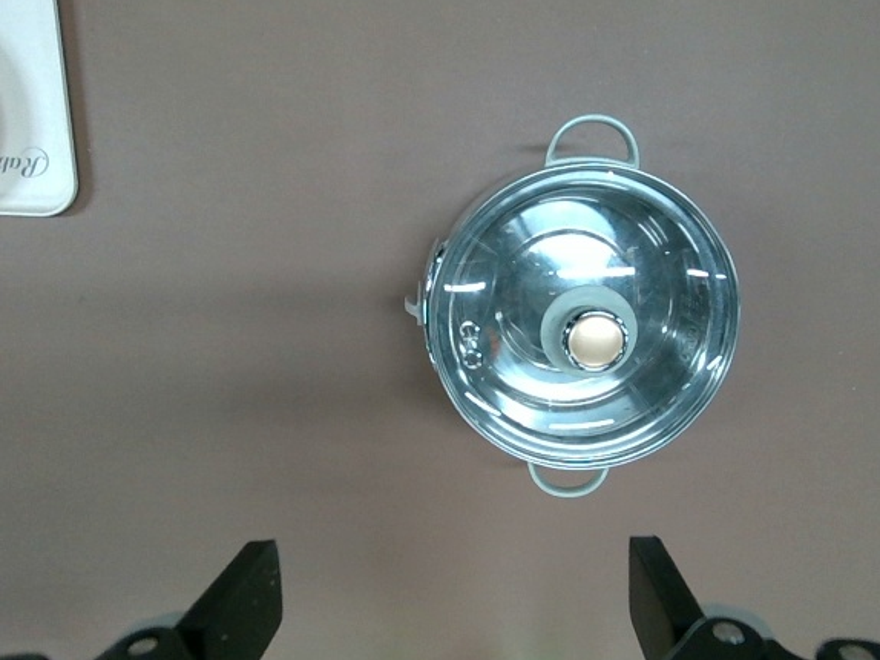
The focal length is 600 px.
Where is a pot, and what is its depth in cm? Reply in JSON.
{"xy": [574, 307], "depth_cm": 41.6}
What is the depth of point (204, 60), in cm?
53.6
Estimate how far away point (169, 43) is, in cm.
53.3
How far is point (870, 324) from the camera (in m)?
0.595
